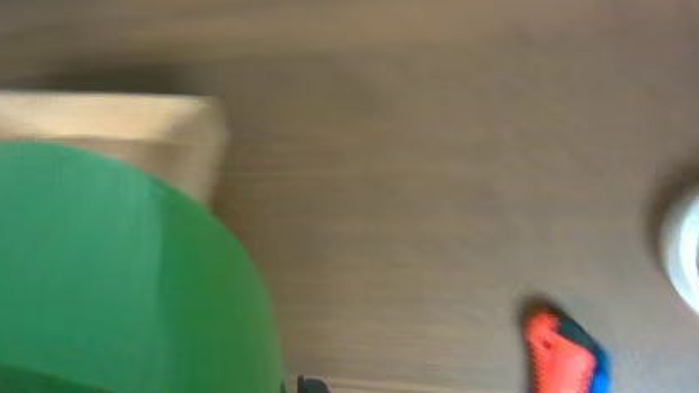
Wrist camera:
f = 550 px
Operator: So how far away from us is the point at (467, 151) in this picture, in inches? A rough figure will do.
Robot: about 15 in
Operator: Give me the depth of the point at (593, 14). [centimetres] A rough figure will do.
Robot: about 38 cm
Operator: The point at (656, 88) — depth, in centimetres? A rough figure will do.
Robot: about 38 cm
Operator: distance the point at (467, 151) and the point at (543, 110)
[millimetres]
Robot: about 55 mm
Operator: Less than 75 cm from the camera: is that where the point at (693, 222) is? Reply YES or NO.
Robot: YES
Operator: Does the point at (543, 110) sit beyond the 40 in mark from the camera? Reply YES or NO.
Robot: NO
